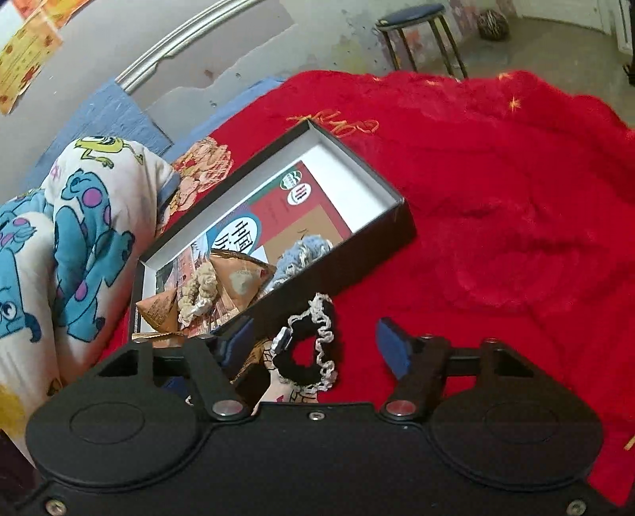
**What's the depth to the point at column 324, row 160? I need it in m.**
0.34 metres.

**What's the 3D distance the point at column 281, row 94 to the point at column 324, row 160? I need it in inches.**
15 inches.

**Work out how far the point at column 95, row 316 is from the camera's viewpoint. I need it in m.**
0.36 metres.

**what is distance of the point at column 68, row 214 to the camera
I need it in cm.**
34 centimetres.

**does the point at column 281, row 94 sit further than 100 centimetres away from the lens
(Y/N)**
N.

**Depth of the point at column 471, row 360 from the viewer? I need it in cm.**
8 centimetres.

